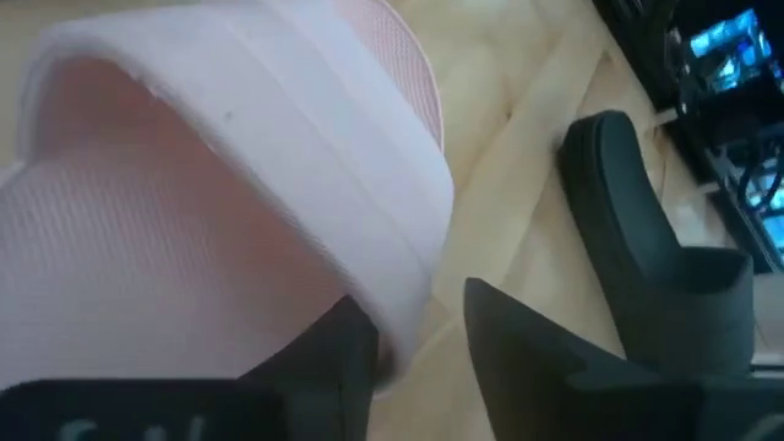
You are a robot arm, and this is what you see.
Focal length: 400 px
Question: Operator check: the wide strap at pixel (366, 265) left or right of TCP? Reply in plain English.
Answer: The wide strap at pixel (366, 265) is positioned to the gripper's left.

Question: In the wrist cam, what up/down offset separates the end effector's pointing axis from the wide strap at pixel (366, 265)? Reply in plain English.
Answer: In the gripper frame, the vertical correction needed to align with the wide strap at pixel (366, 265) is 1.5 cm up.

Question: Tell me the distance from the camera to the wide strap at pixel (366, 265). Reply in plain English.
Answer: The wide strap at pixel (366, 265) appears at a camera distance of 9.0 cm.

